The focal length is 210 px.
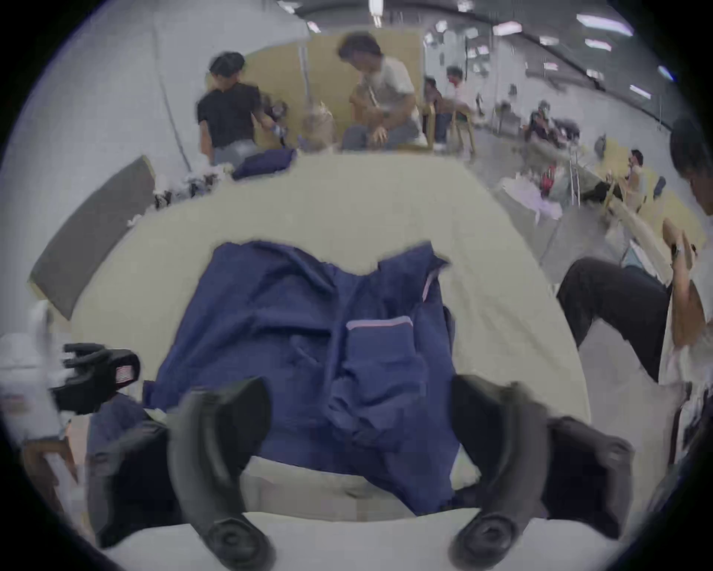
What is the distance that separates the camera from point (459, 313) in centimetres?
32.5

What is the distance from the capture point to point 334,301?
1.031ft

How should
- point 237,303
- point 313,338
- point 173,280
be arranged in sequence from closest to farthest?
point 313,338, point 237,303, point 173,280

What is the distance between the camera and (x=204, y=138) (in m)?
0.96

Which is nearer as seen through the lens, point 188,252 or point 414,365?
point 414,365

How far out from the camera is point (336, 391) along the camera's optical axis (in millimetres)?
199

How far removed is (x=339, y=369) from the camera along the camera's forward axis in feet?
0.73

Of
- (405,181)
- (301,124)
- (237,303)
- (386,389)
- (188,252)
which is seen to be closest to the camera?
(386,389)

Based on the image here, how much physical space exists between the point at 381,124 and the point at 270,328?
52.18 inches

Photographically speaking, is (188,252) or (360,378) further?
(188,252)

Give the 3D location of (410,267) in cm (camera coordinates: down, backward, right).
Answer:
(-2.4, -27.1, 7.1)

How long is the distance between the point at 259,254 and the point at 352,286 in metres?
0.25

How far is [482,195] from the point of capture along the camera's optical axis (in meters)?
0.60

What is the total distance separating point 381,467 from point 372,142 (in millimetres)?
1410

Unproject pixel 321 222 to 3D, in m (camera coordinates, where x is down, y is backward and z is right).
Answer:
(-0.157, -0.504, -0.086)

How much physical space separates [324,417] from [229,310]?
0.829ft

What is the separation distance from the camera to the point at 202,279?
0.40 meters

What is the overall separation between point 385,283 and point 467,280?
0.628 feet

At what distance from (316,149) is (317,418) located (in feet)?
5.93

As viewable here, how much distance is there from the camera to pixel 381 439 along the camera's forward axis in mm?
173

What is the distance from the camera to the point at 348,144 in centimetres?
115.8

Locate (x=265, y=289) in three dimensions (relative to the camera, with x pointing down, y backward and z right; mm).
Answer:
(6, -355, -162)

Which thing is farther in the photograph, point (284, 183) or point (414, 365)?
point (284, 183)
